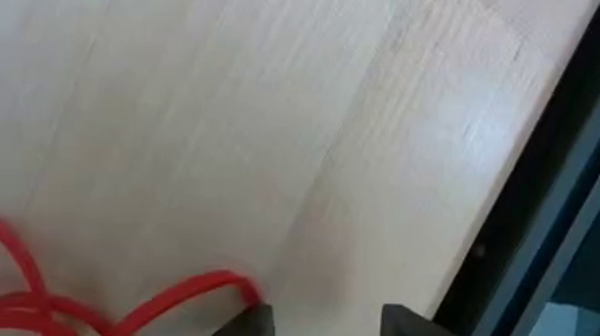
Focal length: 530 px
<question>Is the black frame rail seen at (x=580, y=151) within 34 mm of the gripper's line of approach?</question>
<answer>No.</answer>
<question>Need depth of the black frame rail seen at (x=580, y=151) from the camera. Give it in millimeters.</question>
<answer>117 mm.</answer>
